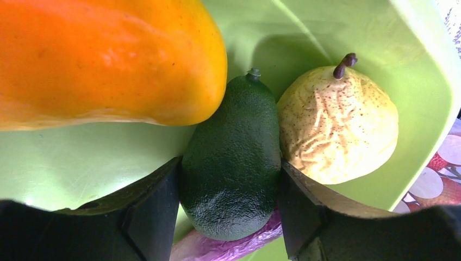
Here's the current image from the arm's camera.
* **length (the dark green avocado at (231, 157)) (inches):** 3
